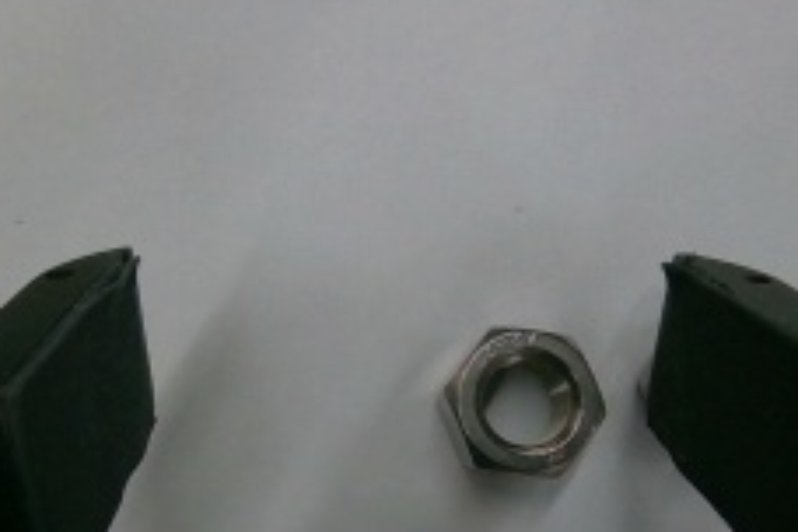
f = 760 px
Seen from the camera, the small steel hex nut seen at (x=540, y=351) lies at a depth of 10.9 cm.
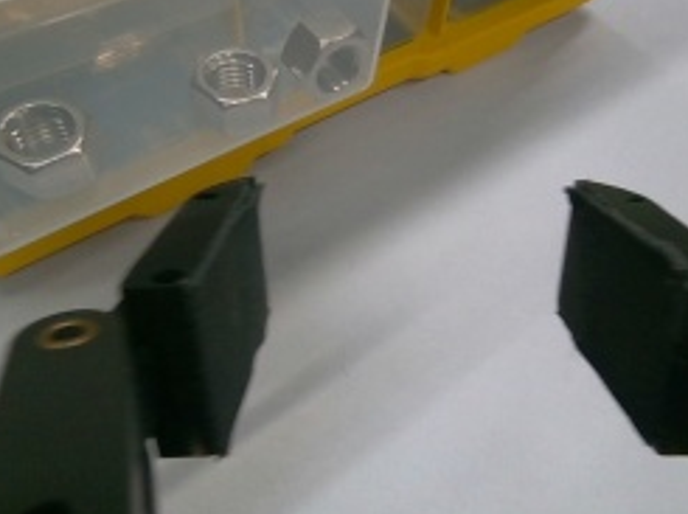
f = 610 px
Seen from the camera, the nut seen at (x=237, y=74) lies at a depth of 15.6 cm.
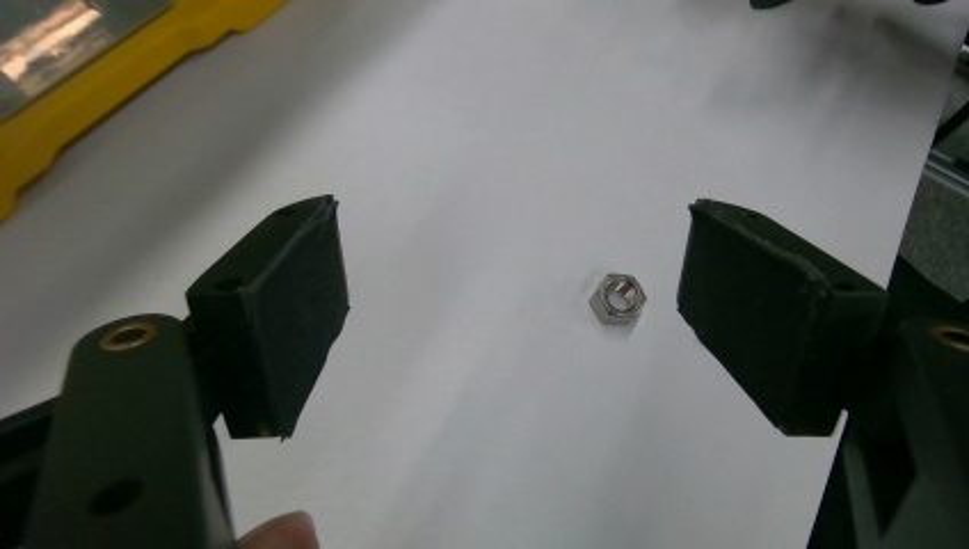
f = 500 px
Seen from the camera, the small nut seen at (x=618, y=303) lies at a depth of 23.0 cm.
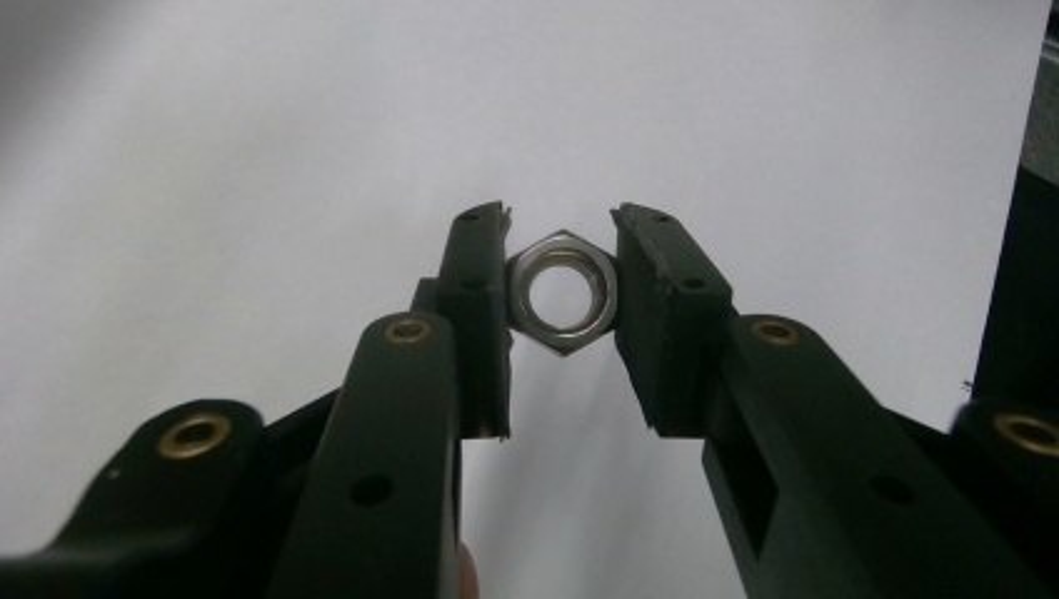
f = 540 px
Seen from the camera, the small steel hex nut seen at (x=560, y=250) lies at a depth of 10.1 cm.
